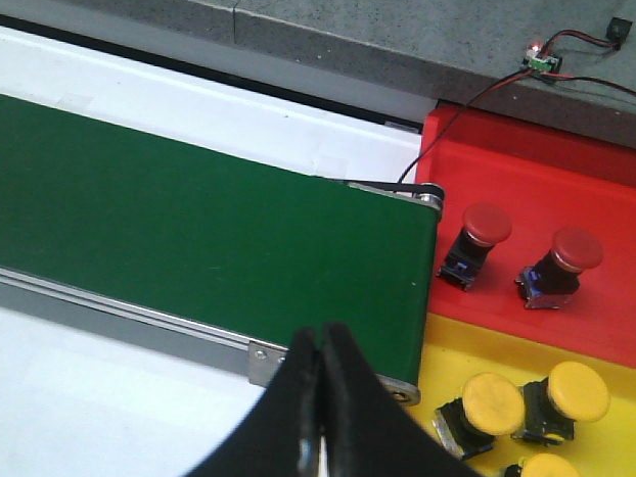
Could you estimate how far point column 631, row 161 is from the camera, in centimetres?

51.4 centimetres.

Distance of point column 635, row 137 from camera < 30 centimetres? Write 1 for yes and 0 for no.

0

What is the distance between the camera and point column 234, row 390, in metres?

0.373 metres.

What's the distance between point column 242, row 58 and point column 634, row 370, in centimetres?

46.0 centimetres.

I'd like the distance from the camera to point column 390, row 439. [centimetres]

7.0 centimetres.

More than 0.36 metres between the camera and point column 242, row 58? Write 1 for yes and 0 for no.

1

